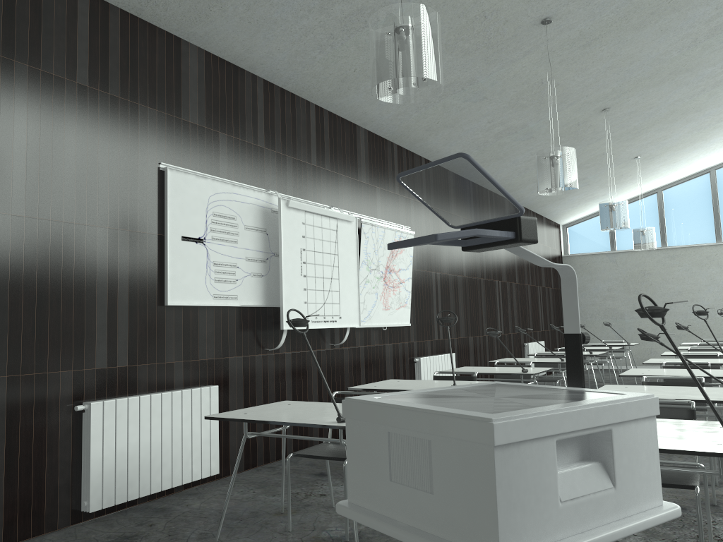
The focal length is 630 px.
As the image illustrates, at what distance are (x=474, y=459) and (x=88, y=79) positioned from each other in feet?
12.1

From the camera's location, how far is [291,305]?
5.12 metres

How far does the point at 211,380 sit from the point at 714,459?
11.4 feet

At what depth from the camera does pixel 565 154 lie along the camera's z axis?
5.46 meters

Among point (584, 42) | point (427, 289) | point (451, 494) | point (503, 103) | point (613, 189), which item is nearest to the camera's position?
point (451, 494)

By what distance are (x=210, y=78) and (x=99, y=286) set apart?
1960 millimetres

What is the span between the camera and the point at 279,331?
209 inches

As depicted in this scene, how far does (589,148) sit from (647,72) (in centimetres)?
217

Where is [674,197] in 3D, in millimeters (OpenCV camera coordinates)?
(6651, -1567, 13300)

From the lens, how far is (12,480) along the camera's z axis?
3336 millimetres

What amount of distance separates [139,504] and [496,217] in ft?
11.3

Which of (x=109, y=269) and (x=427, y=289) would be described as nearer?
(x=109, y=269)

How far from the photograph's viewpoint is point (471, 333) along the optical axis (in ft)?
29.7

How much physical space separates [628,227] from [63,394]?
684 cm

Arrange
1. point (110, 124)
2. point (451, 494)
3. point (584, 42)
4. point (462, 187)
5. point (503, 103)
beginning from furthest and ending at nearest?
1. point (503, 103)
2. point (584, 42)
3. point (110, 124)
4. point (462, 187)
5. point (451, 494)

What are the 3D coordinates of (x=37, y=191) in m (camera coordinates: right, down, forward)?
(-1.85, -0.45, 3.56)

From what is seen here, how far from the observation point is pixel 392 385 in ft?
15.1

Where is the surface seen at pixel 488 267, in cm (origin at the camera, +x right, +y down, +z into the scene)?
(200, -5, 989)

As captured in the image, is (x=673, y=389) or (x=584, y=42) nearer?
(x=673, y=389)

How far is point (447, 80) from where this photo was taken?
6.39m

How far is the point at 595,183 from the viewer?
11674 millimetres

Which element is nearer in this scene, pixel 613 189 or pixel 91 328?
pixel 91 328

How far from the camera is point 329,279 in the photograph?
18.5ft
